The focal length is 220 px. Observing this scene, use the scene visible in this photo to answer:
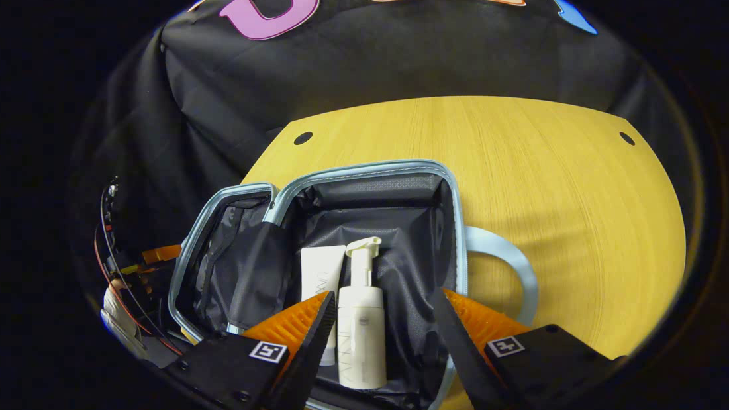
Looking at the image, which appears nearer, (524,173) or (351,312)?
(351,312)

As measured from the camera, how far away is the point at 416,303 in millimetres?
186

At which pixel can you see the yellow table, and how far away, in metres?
(554, 183), 0.223 metres

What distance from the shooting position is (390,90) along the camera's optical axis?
528 mm

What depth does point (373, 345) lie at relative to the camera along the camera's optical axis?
0.499 ft

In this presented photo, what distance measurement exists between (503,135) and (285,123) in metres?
0.699

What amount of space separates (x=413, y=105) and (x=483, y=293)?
19.80 inches

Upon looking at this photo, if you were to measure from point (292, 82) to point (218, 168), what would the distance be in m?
0.584

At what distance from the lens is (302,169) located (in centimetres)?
44.8

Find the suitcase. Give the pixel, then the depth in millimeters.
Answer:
(368, 171), 250 millimeters

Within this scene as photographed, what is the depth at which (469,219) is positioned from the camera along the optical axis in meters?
0.246

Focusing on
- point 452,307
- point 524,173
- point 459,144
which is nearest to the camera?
point 452,307

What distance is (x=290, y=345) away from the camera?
7.3 centimetres

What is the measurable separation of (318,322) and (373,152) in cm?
35.8

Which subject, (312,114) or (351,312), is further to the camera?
(312,114)

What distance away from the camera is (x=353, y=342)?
15.4 centimetres

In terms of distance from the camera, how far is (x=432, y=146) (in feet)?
1.176

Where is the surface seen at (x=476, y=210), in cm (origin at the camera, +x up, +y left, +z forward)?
(-0.8, -14.5, 25.0)

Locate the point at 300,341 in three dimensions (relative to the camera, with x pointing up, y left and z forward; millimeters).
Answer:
(-72, 32, 78)
